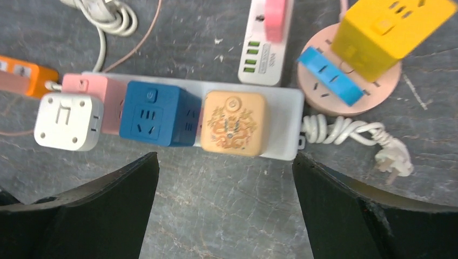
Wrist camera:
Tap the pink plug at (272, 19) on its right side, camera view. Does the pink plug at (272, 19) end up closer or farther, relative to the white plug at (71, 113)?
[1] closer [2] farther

1

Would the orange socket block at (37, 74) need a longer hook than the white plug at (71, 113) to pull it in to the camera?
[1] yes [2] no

1

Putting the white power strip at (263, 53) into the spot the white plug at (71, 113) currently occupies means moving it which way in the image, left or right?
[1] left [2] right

1

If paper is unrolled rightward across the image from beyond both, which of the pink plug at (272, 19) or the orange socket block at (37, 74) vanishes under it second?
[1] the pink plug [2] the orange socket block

1

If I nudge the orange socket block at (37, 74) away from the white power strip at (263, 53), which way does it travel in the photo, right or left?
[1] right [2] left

2

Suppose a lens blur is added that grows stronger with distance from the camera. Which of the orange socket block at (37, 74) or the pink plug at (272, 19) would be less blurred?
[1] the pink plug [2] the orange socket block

1

